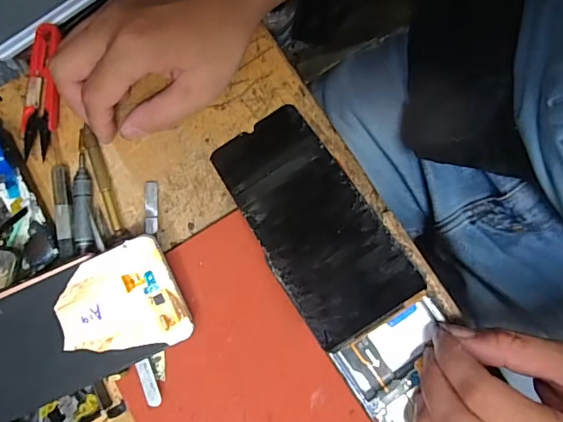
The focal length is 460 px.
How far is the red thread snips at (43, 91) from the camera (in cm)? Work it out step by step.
Endpoints: (45, 23), (26, 160)
Real size ≈ 10.0 cm
Size in the image = sqrt((45 - 26)^2 + (160 - 23)^2) = 138 px
Distance from the camera = focal length * real size / size in the image = 460 * 10.0 / 138 = 33.3 cm
